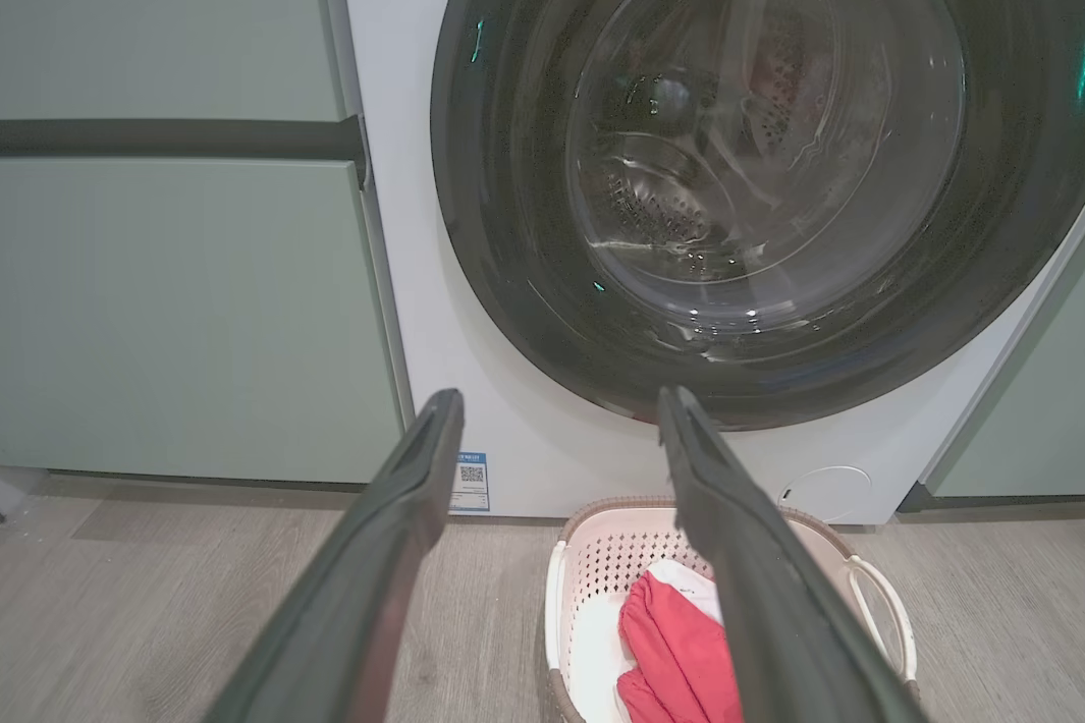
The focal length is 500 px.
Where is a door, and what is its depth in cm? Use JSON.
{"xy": [780, 193], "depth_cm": 43.4}
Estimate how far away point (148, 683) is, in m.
0.513
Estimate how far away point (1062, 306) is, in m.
0.473
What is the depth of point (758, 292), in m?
0.489
